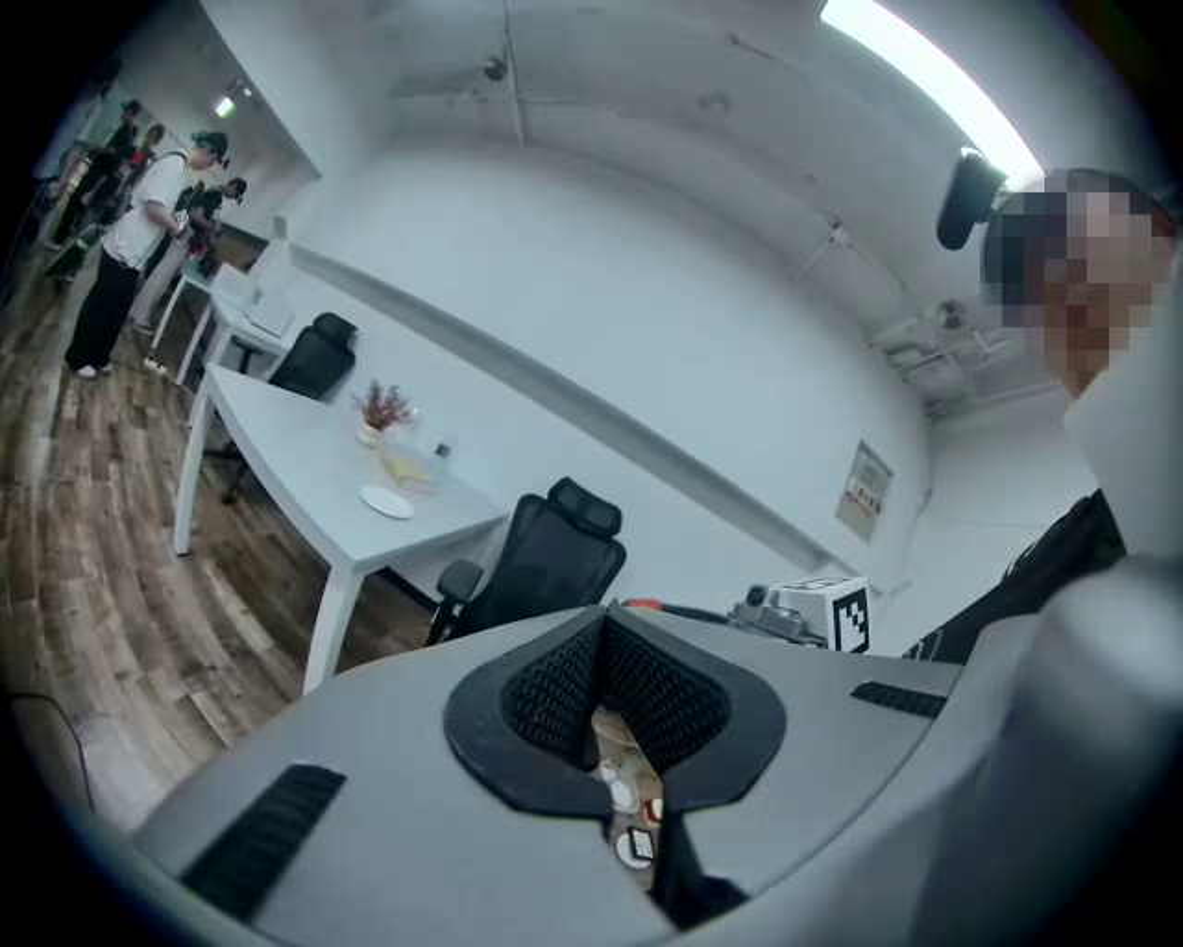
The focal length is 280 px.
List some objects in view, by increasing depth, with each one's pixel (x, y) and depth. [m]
1. white plate: [387, 502], 0.645 m
2. yellow cloth: [405, 472], 0.844 m
3. black mesh office chair: [561, 550], 1.127 m

